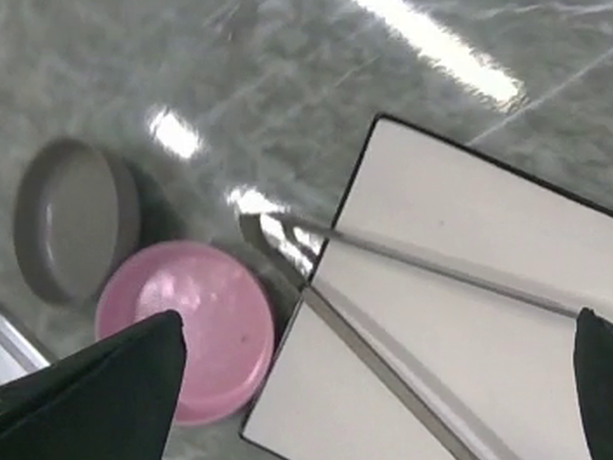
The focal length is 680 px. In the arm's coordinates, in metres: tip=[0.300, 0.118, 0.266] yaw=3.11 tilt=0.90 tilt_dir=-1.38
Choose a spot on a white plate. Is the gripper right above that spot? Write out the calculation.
White plate: at (525, 240)
Where the gripper would land: (510, 274)
Offset right in the image ~ 0.008 m
Offset up in the image ~ 0.018 m
Image right, in the arm's axes = (cos(yaw), sin(yaw)) = (cos(3.11), sin(3.11)) = (-1.000, 0.032)
Image up, in the arm's axes = (-sin(yaw), cos(yaw)) = (-0.032, -1.000)
Move = offset right * image right + offset up * image up = 0.008 * (-1.000, 0.032) + 0.018 * (-0.032, -1.000) = (-0.009, -0.018) m
New position = tip + move = (0.300, 0.118) + (-0.009, -0.018) = (0.291, 0.100) m
Length of the move = sqrt((-0.009)**2 + (-0.018)**2) = 0.02012 m
Lined up (within 0.02 m)? 0.02012 >= 0.02, so no
